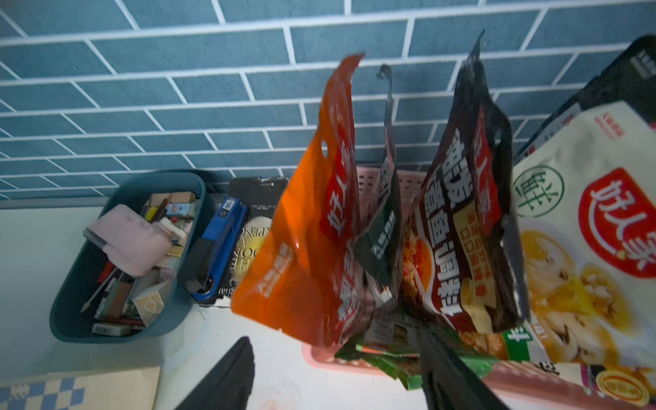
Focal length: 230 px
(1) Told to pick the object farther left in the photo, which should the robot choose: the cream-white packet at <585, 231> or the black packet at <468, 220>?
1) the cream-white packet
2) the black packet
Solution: 2)
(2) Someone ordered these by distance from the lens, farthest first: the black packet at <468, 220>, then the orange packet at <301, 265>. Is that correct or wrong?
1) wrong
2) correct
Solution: 2)
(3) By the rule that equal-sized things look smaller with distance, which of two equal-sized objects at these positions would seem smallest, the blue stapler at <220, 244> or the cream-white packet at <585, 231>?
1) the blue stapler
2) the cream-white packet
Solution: 1)
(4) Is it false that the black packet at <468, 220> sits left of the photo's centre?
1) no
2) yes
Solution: 2)
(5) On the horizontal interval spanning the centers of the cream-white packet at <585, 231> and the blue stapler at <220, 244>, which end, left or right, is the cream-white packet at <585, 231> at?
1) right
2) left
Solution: 1)
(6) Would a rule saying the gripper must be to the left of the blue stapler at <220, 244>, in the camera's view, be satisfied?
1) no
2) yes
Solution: 1)
